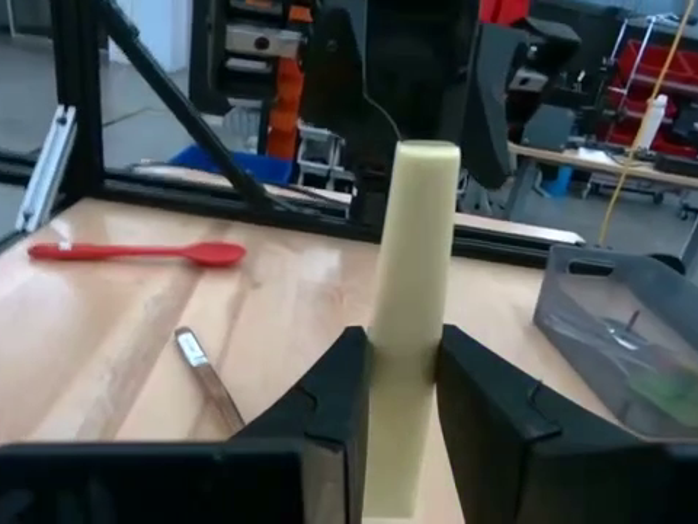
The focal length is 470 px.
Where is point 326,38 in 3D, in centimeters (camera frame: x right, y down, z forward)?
(-0.9, -9.1, 19.3)

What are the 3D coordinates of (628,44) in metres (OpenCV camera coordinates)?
(2.524, -1.959, 4.200)

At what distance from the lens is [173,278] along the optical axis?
453 mm

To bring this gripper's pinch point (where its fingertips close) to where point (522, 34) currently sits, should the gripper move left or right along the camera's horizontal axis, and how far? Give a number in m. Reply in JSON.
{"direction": "right", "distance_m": 0.069}

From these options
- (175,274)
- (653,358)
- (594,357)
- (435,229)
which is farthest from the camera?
(175,274)

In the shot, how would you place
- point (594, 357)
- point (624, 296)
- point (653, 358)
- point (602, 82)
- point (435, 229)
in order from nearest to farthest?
point (435, 229) < point (653, 358) < point (594, 357) < point (624, 296) < point (602, 82)

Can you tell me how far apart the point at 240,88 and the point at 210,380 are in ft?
0.680

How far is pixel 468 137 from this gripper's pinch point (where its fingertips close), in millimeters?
133

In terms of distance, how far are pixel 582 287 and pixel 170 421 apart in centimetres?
43.7

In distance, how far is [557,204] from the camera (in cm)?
403.0

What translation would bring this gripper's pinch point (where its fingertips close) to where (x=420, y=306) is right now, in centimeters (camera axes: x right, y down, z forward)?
(0.3, -1.0, -1.4)

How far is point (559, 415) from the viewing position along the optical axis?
0.064 meters

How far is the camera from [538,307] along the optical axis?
0.497 m

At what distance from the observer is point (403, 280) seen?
0.093m

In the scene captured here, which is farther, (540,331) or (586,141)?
(586,141)

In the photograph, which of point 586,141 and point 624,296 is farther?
point 586,141

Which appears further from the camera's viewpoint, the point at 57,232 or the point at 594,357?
the point at 57,232

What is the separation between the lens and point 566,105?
2027 millimetres

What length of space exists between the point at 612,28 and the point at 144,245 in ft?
16.607

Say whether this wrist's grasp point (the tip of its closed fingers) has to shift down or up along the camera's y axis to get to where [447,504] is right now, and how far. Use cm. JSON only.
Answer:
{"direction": "down", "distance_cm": 12.7}

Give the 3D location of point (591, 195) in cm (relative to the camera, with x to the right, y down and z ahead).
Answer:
(230.6, -62.8, 444.9)

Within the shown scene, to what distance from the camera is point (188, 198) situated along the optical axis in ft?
1.950

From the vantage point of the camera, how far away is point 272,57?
211 mm

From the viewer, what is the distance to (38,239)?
0.472 m

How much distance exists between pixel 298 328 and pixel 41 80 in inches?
207.02

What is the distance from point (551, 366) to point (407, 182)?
1.319 ft

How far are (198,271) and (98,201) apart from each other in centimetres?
20.8
